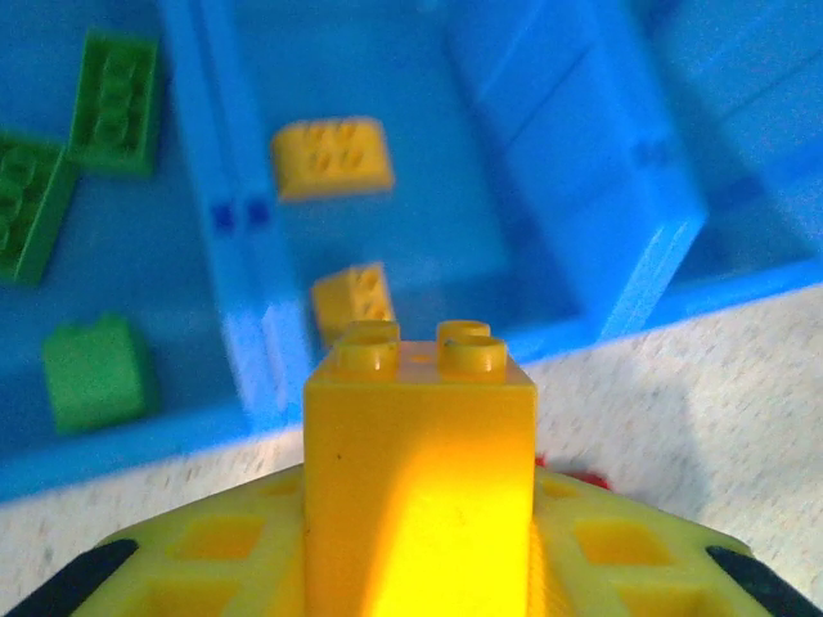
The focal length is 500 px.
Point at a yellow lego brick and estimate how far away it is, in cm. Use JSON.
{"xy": [336, 157], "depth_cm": 25.6}
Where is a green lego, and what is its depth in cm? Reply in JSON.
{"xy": [39, 176], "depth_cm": 22.1}
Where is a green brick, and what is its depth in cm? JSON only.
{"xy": [100, 382], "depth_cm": 19.7}
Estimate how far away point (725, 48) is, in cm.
29.7
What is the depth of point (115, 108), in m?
0.232
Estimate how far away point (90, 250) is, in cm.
23.6
